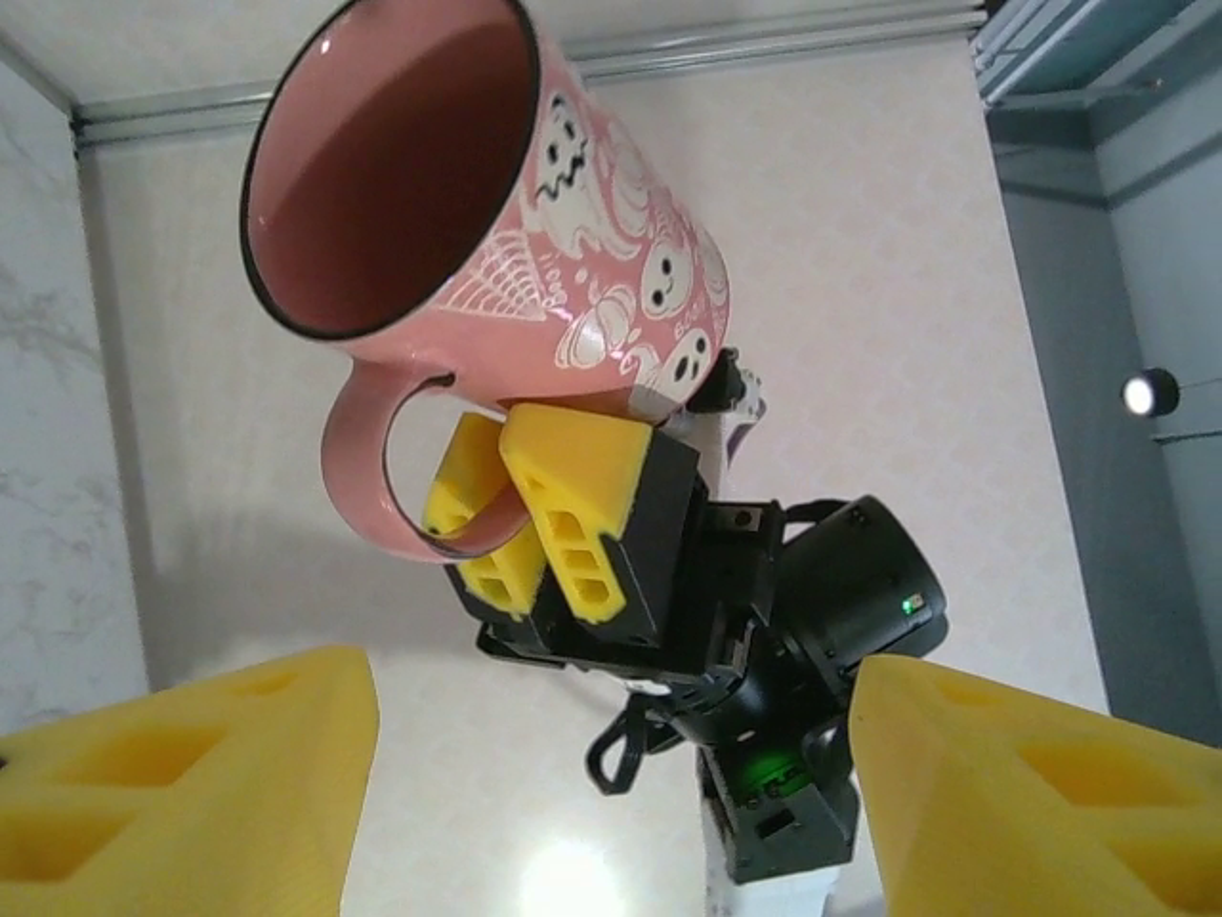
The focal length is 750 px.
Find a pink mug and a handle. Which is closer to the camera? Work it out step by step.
Pink mug: pixel (455, 220), depth ≈ 22.2 cm
Handle: pixel (379, 390), depth ≈ 16.0 cm
Comparison: 16.0 < 22.2
Answer: handle
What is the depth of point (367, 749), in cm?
9.4
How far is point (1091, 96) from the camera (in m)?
3.035
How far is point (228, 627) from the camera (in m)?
0.725
